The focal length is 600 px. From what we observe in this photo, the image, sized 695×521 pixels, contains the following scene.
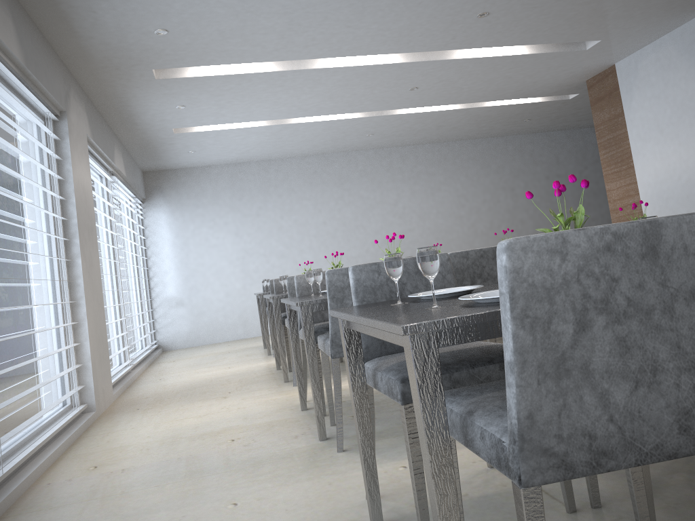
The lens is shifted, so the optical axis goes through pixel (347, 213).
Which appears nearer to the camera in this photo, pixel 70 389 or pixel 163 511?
pixel 163 511

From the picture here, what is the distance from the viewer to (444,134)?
877 cm

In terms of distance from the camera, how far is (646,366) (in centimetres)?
95

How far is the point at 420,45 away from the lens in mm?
4989

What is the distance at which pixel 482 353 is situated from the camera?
1.71 metres

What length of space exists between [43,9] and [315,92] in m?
2.77

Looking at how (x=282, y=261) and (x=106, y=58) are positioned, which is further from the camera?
(x=282, y=261)

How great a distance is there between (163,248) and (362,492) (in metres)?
6.85

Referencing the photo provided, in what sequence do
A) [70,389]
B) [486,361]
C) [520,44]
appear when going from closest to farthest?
[486,361]
[70,389]
[520,44]

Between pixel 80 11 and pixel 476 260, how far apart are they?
2749 millimetres

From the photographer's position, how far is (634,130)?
6.17m

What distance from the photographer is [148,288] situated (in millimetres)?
8241

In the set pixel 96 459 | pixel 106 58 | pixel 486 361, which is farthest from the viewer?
pixel 106 58

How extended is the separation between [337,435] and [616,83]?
534 cm

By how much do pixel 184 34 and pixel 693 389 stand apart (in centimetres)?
388

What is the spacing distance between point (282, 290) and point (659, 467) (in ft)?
12.4

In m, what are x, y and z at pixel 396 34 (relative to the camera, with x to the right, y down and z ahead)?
(0.38, -1.39, 4.67)

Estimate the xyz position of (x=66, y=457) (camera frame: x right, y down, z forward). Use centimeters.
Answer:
(-144, 125, 308)

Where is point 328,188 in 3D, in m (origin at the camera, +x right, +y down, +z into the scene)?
(-0.29, -0.37, 8.90)

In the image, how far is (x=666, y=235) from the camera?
95cm

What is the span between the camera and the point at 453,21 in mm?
4567

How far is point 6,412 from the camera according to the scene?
2.92 metres

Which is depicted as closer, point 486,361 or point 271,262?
point 486,361
